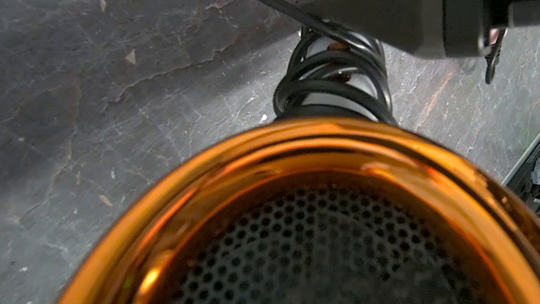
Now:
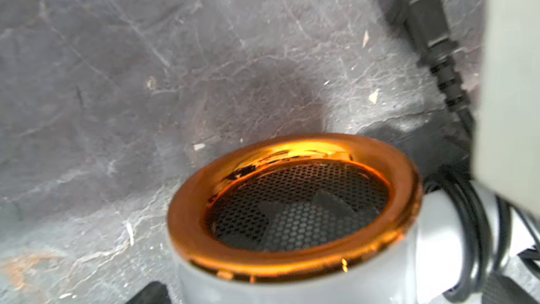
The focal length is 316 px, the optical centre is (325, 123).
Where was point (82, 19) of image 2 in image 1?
out of view
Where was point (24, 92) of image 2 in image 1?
out of view
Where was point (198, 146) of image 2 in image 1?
out of view
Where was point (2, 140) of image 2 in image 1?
out of view
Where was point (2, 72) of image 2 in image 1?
out of view
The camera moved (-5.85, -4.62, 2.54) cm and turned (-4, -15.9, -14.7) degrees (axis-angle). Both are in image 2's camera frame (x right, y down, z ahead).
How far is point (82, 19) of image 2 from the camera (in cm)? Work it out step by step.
Same point in image 1: out of view, so can't triangulate
Depth by eye ≈ 10.1 cm
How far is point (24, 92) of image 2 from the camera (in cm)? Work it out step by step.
Same point in image 1: out of view, so can't triangulate
Depth by eye ≈ 10.1 cm
